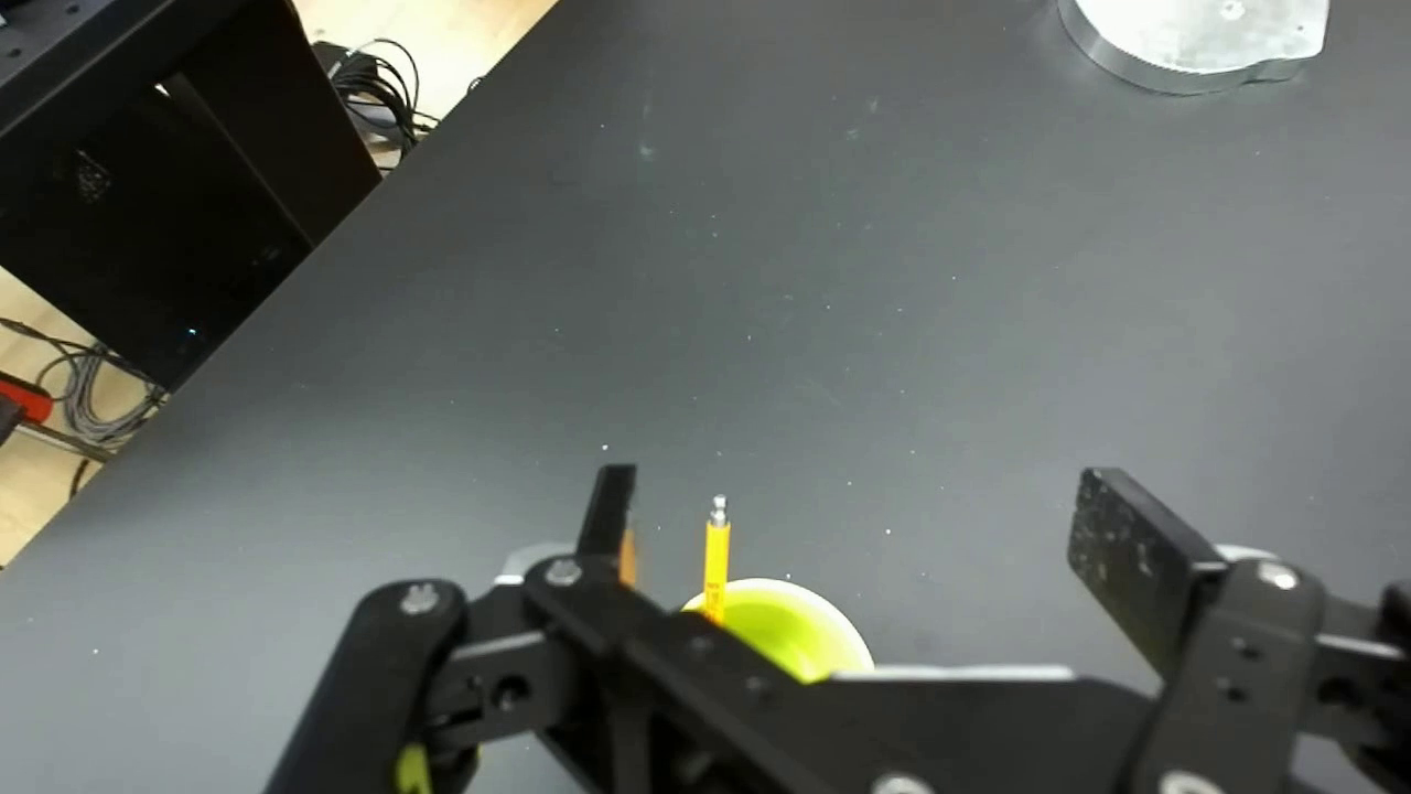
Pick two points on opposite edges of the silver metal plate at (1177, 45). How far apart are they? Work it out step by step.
True span ≈ 15.1 cm
Edge pixels: (1079, 47), (1322, 47)
Apparent span = 1322 - 1079 = 243 px
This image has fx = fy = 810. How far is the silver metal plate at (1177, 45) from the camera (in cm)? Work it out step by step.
Depth = focal length * true span / apparent span = 810 * 15.1 / 243 = 50.3 cm
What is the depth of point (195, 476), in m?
0.409
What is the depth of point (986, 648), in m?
0.386
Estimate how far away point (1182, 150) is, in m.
0.504
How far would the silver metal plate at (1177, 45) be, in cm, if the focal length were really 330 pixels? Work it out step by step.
Depth = focal length * true span / apparent span = 330 * 15.1 / 243 = 20.5 cm
